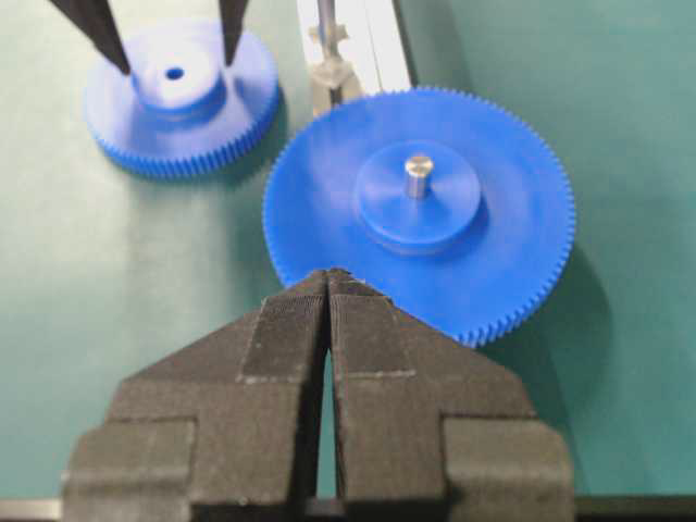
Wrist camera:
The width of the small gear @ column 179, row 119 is 12.0 cm.
